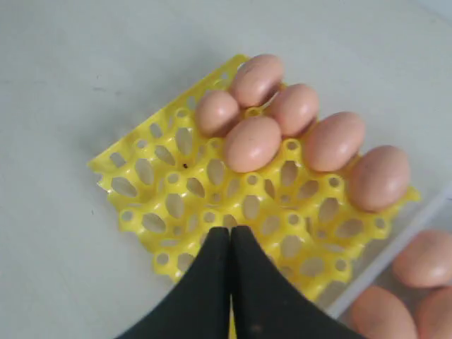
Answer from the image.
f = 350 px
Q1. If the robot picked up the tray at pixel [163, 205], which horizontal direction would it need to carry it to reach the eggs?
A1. right

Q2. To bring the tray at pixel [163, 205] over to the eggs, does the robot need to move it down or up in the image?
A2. up

